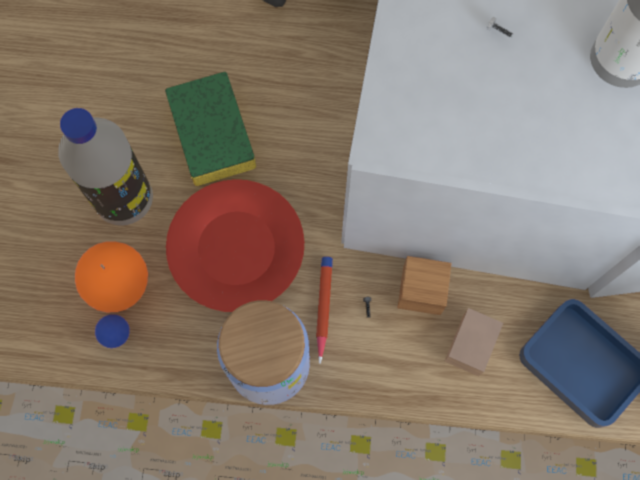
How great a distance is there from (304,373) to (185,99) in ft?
1.110

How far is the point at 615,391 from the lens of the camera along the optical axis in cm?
89.3

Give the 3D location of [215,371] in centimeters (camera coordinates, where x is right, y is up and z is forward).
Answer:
(-10.9, -13.8, 90.1)

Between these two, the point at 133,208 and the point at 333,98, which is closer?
the point at 133,208

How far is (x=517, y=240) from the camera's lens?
817 mm

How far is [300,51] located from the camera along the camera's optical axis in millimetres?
1013

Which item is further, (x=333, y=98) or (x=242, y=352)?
(x=333, y=98)

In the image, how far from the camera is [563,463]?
1.740 meters

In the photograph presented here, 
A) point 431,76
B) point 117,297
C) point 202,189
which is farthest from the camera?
point 202,189

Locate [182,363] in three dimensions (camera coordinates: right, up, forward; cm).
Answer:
(-14.4, -13.0, 90.3)

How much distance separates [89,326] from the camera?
0.915 m

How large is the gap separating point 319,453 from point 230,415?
0.198m

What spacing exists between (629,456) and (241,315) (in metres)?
1.241

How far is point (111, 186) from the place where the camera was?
2.764 ft

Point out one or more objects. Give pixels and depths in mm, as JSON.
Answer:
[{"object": "ball", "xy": [112, 331], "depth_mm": 878}, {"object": "marker", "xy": [324, 304], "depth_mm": 910}]

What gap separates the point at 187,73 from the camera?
39.51 inches

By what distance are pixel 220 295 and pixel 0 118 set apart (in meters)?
0.335

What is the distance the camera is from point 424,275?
88.4 centimetres
